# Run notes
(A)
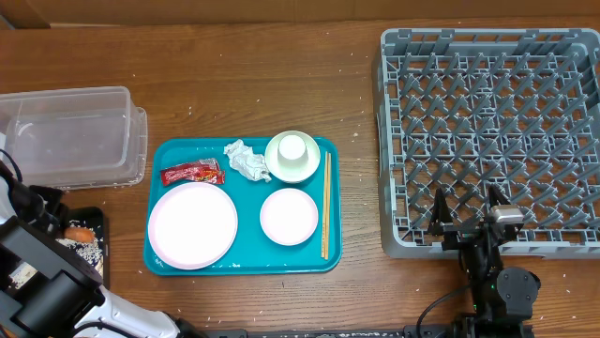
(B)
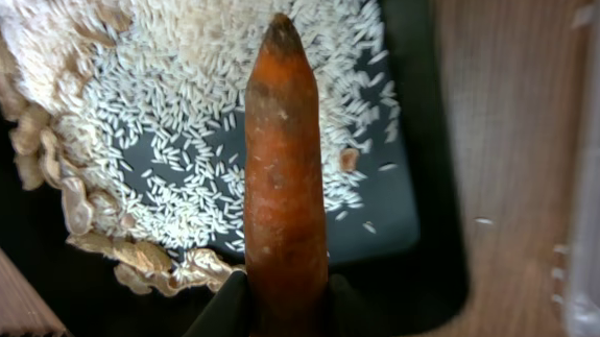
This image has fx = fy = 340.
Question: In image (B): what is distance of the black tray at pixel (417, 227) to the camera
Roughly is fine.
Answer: about 16 cm

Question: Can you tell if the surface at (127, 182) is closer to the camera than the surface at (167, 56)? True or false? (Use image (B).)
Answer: false

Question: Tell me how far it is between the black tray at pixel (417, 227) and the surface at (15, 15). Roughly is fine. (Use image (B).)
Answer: about 19 cm

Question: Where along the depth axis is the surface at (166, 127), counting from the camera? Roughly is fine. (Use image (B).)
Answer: about 15 cm

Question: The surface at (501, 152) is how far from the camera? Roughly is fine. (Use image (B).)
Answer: about 15 cm

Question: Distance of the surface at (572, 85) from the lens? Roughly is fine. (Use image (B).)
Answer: about 13 cm

